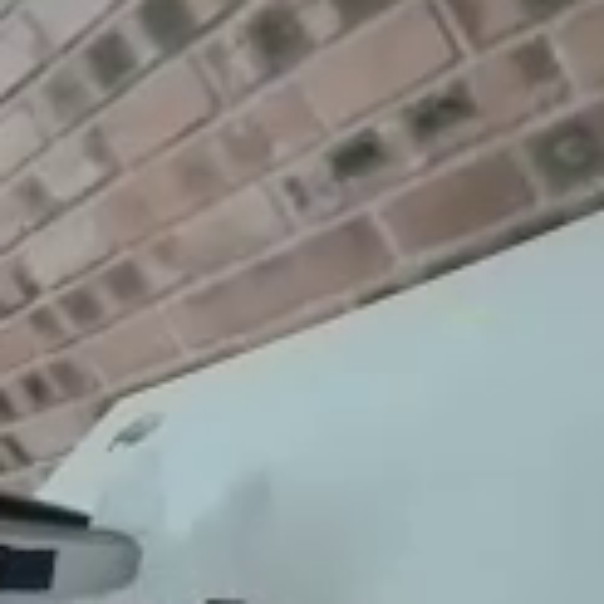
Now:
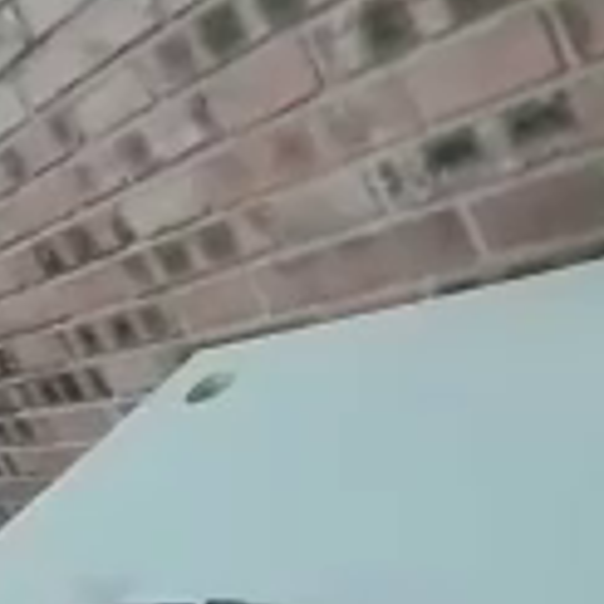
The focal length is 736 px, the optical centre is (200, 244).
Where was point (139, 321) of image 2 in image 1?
[53, 378]
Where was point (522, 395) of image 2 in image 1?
[465, 381]
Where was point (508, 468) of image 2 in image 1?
[465, 454]
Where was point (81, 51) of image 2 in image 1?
out of view
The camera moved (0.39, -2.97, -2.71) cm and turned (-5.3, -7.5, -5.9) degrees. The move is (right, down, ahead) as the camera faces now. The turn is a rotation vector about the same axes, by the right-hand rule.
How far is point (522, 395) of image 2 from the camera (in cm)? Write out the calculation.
In image 1: (465, 381)
Lens distortion: too large to triangulate
Depth ≈ 41.3 cm
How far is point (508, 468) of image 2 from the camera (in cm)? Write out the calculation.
In image 1: (465, 454)
Lens distortion: too large to triangulate
Depth ≈ 35.6 cm
